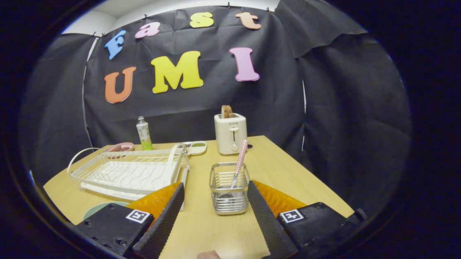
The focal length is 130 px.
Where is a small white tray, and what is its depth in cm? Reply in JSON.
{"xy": [197, 146], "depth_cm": 62.3}
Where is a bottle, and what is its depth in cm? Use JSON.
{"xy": [144, 133], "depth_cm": 57.1}
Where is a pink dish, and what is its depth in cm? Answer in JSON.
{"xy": [121, 146], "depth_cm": 65.3}
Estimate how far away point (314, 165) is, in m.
0.702
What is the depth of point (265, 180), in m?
0.326
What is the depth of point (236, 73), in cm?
74.9
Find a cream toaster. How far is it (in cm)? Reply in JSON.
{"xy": [230, 133], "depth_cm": 50.7}
